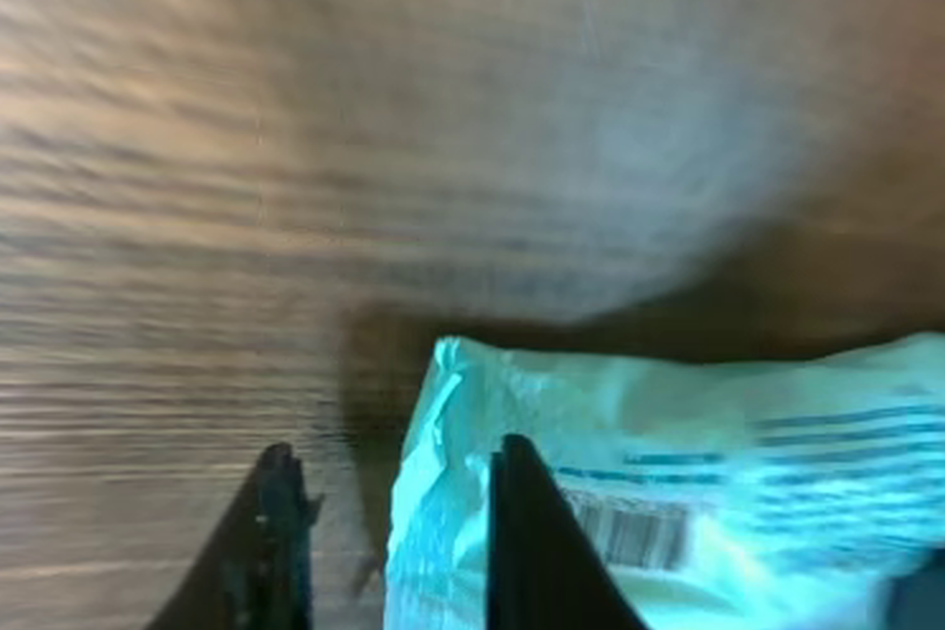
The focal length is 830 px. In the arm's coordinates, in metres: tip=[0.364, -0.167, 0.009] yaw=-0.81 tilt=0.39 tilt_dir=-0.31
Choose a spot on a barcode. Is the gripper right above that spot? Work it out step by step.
Barcode: pixel (636, 529)
Where the gripper would land: (364, 403)
Error right in the image ~ 0.034 m
Error up in the image ~ -0.018 m
Image right, in the arm's axes = (cos(yaw), sin(yaw)) = (cos(-0.81), sin(-0.81)) = (0.689, -0.724)
Image up, in the arm's axes = (-sin(yaw), cos(yaw)) = (0.724, 0.689)
Move = error right * image right + error up * image up = 0.034 * (0.689, -0.724) + (-0.018) * (0.724, 0.689) = (0.010, -0.037) m
Goal = tip + move = (0.364, -0.167) + (0.010, -0.037) = (0.374, -0.204) m
Distance to move = sqrt(0.010**2 + (-0.037)**2) = 0.038 m
Lined up (within 0.02 m)? 0.038 >= 0.02, so no
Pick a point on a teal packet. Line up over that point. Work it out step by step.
Teal packet: pixel (765, 483)
Where the gripper would land: (364, 403)
Error right in the image ~ 0.054 m
Error up in the image ~ -0.013 m
Image right, in the arm's axes = (cos(yaw), sin(yaw)) = (cos(-0.81), sin(-0.81)) = (0.689, -0.724)
Image up, in the arm's axes = (-sin(yaw), cos(yaw)) = (0.724, 0.689)
Move = error right * image right + error up * image up = 0.054 * (0.689, -0.724) + (-0.013) * (0.724, 0.689) = (0.028, -0.048) m
Goal = tip + move = (0.364, -0.167) + (0.028, -0.048) = (0.392, -0.215) m
Distance to move = sqrt(0.028**2 + (-0.048)**2) = 0.056 m
Lined up already (within 0.02 m)? 0.056 >= 0.02, so no
